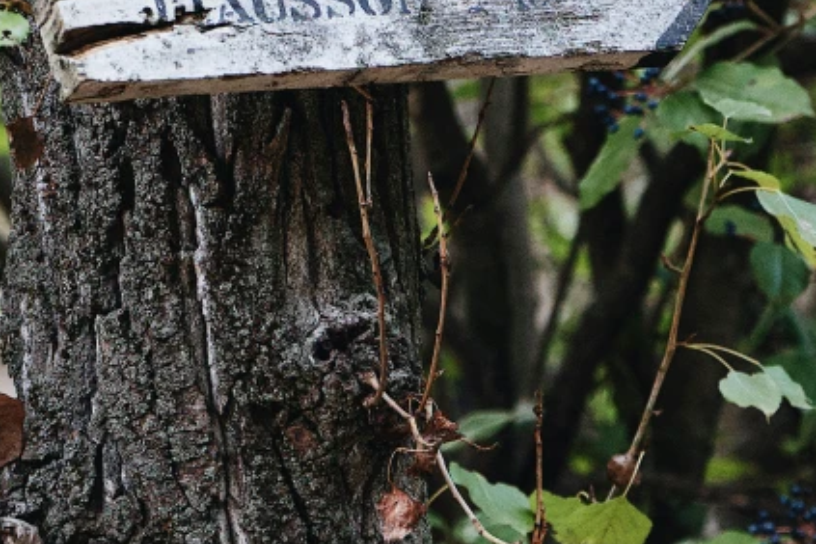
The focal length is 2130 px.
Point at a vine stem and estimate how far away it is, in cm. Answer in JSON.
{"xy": [676, 309], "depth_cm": 104.0}
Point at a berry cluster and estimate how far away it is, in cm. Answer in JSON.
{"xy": [799, 535], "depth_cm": 147.1}
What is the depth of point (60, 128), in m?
0.995
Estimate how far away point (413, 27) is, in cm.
93.8
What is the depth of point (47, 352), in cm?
99.8
